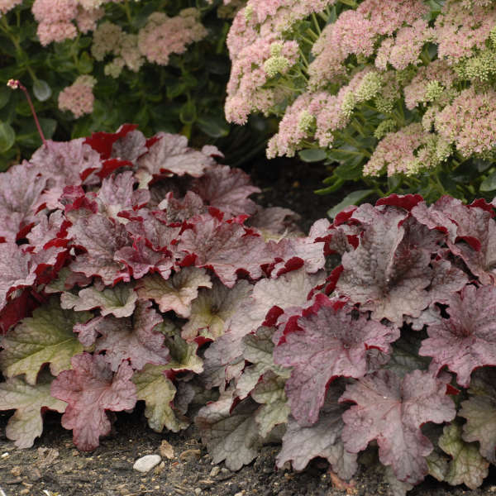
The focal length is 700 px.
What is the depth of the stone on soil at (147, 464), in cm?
205.5
